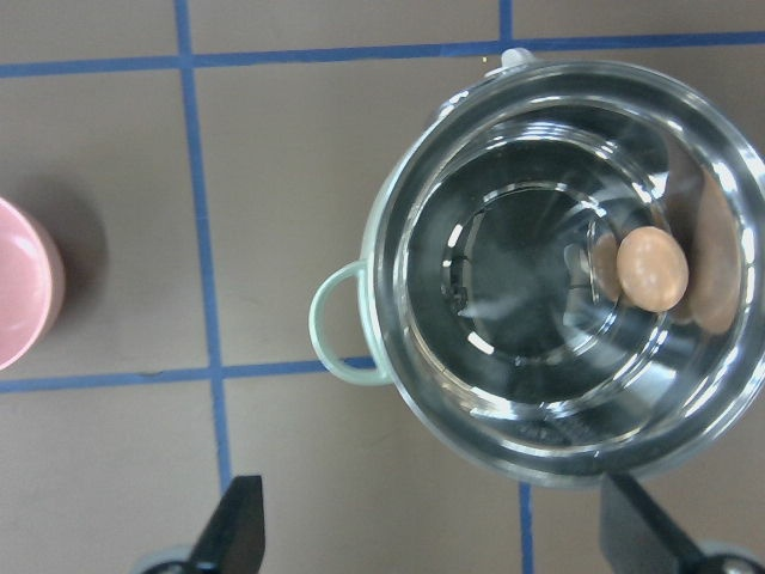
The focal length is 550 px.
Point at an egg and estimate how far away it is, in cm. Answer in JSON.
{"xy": [652, 266], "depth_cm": 36.9}
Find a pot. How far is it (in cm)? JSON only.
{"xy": [503, 328], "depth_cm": 40.9}
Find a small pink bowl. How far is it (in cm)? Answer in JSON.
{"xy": [30, 260], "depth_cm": 41.2}
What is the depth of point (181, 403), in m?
0.435
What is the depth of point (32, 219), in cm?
37.8
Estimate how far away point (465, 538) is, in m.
0.453
